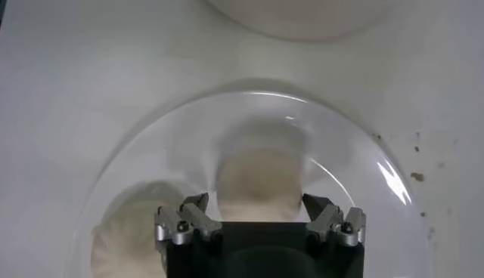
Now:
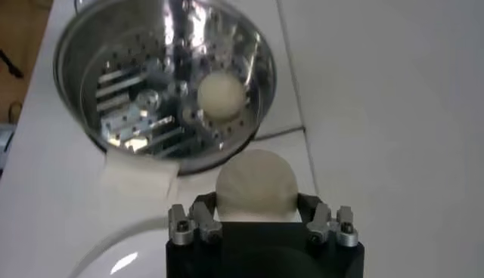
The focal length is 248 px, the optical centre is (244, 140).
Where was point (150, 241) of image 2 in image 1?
[248, 97]
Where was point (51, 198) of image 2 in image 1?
[88, 11]
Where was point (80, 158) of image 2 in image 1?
out of view
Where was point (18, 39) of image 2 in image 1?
out of view
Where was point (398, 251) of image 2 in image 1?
out of view
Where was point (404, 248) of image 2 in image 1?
out of view
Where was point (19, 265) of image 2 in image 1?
[48, 103]
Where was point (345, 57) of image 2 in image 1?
out of view
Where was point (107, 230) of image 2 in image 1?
[174, 72]
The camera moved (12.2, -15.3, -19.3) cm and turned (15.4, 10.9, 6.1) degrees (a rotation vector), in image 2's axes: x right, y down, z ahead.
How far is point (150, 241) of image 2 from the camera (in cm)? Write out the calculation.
Match in image 1: (248, 97)
Lens distortion: small
Without the rotation = (248, 97) rotated by (-15.4, -10.9, -6.1) degrees = (199, 166)
Parallax in y = 166 - 241 = -75 px
Pixels from centre = 166 - 140 = 26 px
Depth = (focal length * move down - pixels from centre * move ahead) / parallax = (248 * (-15.3) - 26 * (-19.3)) / (-75) = (-3794.4 - (-501.8)) / (-75) = -3292.6 / (-75) = 43.9 cm
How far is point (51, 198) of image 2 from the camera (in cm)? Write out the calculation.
Match in image 1: (88, 11)
Lens distortion: small
Without the rotation = (88, 11) rotated by (-15.4, -10.9, -6.1) degrees = (22, 94)
Parallax in y = 94 - 198 = -104 px
Pixels from centre = 94 - 140 = -46 px
Depth = (focal length * move down - pixels from centre * move ahead) / parallax = (248 * (-15.3) - (-46) * (-19.3)) / (-104) = (-3794.4 - 887.8) / (-104) = -4682.2 / (-104) = 45.0 cm
